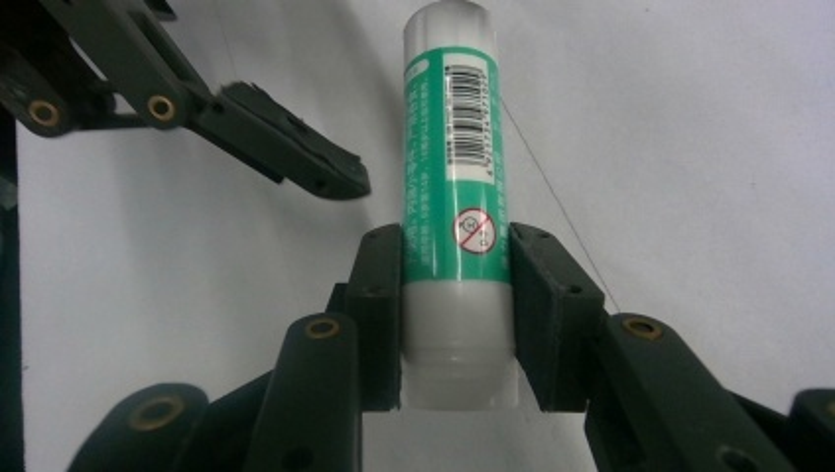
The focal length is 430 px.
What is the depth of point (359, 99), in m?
0.165
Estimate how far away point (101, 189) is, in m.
0.176
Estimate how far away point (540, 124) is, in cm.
14.7
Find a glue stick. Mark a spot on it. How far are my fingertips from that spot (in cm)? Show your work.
Where the fingertips would meet: at (450, 260), depth: about 11.2 cm
Glue stick: at (459, 362), depth: about 7.1 cm
Ahead = object depth - fingertip depth = 7.1 - 11.2 = -4.1 cm
Right of the fingertips: about -0.2 cm
Down from the fingertips: about 1.5 cm
Straight-line distance = sqrt(ahead^2 + right^2 + down^2) = sqrt((-4.1)^2 + (-0.2)^2 + 1.5^2) = 4.4 cm
